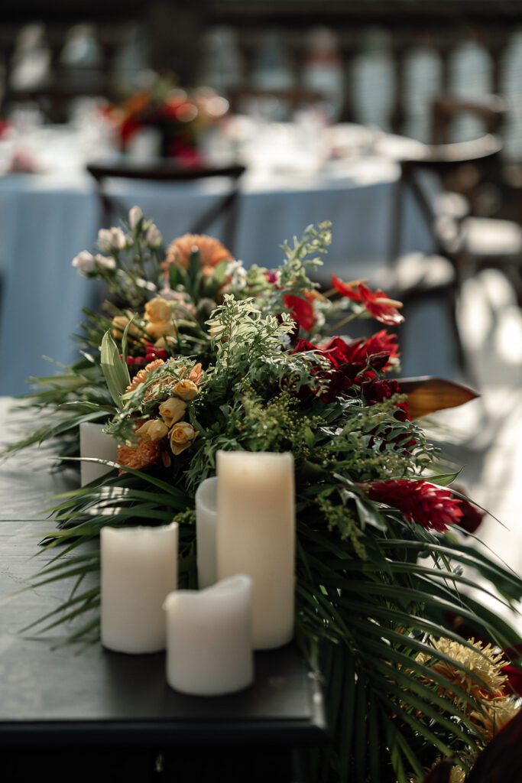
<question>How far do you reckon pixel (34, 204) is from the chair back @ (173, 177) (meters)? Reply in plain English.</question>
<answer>They're about 0.45 m apart.</answer>
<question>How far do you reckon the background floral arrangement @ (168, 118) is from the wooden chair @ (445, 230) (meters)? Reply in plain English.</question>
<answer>They're about 0.99 m apart.</answer>
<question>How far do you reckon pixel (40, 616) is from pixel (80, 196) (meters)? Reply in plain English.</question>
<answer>They're about 2.50 m apart.</answer>
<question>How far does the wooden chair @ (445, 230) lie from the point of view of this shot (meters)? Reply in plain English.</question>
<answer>Approximately 5.13 m.</answer>
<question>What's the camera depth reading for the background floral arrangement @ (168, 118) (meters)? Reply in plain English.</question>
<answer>That's 4.86 m.</answer>
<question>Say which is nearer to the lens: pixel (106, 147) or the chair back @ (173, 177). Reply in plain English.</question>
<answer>The chair back @ (173, 177) is nearer the lens.</answer>
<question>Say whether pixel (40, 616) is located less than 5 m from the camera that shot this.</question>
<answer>yep</answer>
